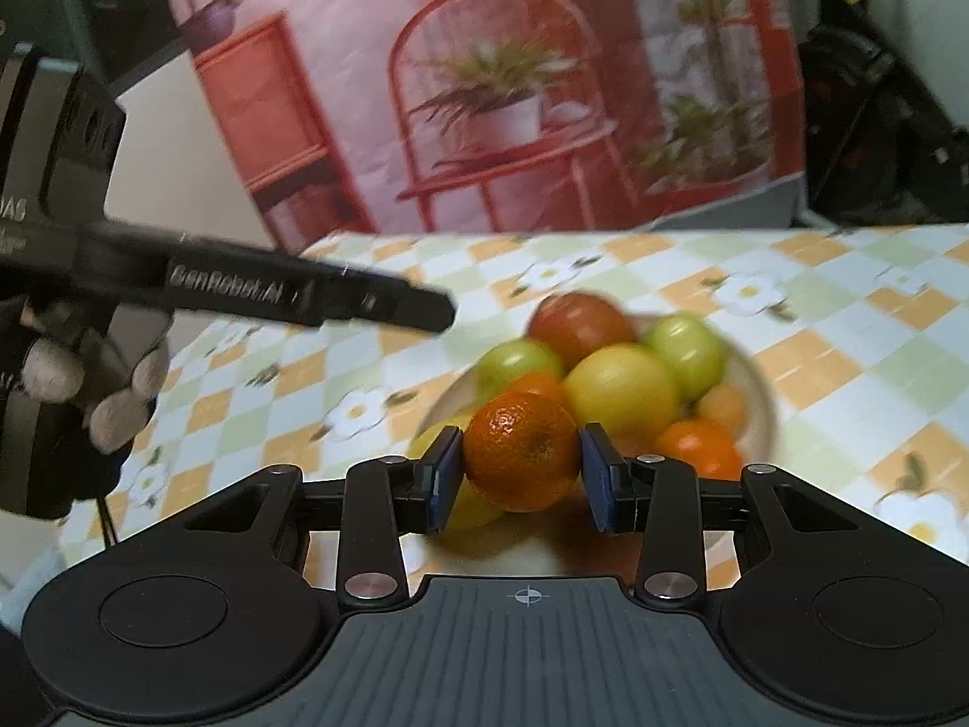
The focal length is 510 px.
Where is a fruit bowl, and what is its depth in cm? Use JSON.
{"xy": [486, 552], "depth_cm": 22.7}
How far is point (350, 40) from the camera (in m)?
0.799
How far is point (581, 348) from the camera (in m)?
0.271
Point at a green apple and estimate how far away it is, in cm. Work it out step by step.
Position in the image: (680, 340)
Edge pixels: (666, 316), (713, 385)
Apparent span = √((713 − 666)² + (385 − 316)²) = 83 px
Actual span ≈ 4.5 cm
Depth = focal length × actual span ÷ apparent span = 510 × 4.5 ÷ 83 = 27.7 cm
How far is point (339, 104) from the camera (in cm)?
85.1
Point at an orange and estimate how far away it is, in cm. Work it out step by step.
Position in the image: (520, 444)
Edge pixels: (521, 391), (521, 511)
Apparent span = 511 − 391 = 120 px
Actual span ≈ 3.3 cm
Depth = focal length × actual span ÷ apparent span = 510 × 3.3 ÷ 120 = 14.0 cm
